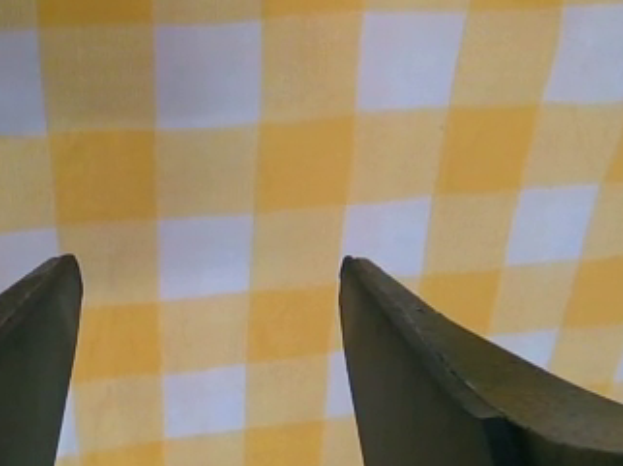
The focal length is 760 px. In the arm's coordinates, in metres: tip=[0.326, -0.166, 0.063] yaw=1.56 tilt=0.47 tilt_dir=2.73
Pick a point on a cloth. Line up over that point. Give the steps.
Cloth: pixel (204, 0)
Where the gripper would land: (174, 177)
Error right in the picture ≈ 0.008 m
Error up in the picture ≈ 0.044 m
Picture right, in the arm's axes = (cos(yaw), sin(yaw)) = (cos(1.56), sin(1.56)) = (0.011, 1.000)
Picture up, in the arm's axes = (-sin(yaw), cos(yaw)) = (-1.000, 0.011)
Move = error right · picture right + error up · picture up = 0.008 · (0.011, 1.000) + 0.044 · (-1.000, 0.011) = (-0.044, 0.008) m
Target = tip + move = (0.326, -0.166) + (-0.044, 0.008) = (0.282, -0.158) m
Distance to move = √((-0.044)² + 0.008²) = 0.045 m
Lined up before the move (within 0.02 m)? 0.045 ≥ 0.02, so no
